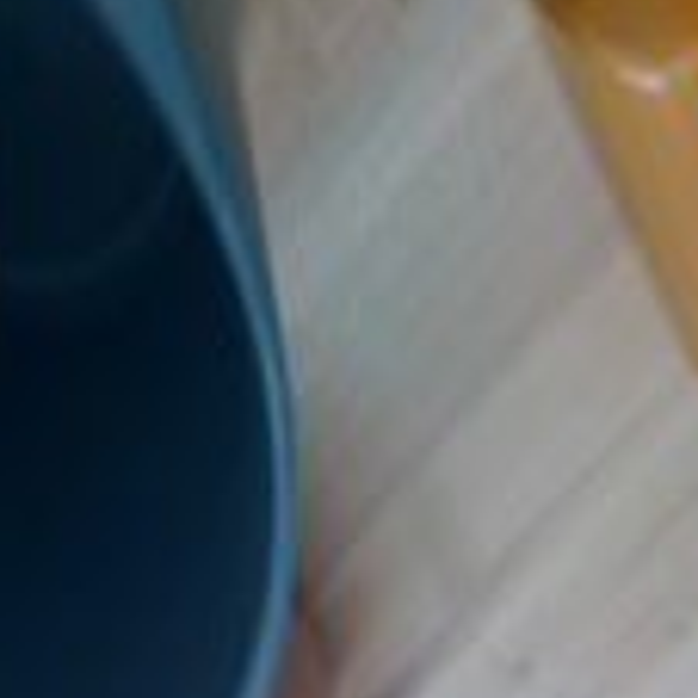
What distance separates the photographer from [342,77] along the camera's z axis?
158 millimetres

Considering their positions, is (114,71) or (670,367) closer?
(114,71)

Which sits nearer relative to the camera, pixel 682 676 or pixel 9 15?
pixel 9 15

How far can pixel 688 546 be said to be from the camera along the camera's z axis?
229mm

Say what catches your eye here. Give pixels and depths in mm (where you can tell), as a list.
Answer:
- blue cup (101, 386)
- orange block (670, 138): 152 mm

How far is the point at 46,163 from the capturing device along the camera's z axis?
0.497 feet

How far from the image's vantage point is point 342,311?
0.178m

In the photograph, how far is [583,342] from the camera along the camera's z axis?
0.194 metres

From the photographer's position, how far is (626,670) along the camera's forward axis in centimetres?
24.3

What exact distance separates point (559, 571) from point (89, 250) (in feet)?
0.475

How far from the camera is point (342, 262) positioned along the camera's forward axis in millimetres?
173

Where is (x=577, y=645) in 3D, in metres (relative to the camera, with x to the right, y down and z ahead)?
(0.070, 0.068, 0.234)

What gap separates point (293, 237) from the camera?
0.554 ft

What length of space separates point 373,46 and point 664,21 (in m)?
0.056

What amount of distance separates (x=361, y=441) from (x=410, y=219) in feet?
0.148

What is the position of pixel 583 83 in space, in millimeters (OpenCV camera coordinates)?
(48, -41, 157)

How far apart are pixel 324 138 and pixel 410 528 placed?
0.084 metres

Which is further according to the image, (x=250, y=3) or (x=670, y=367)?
(x=670, y=367)
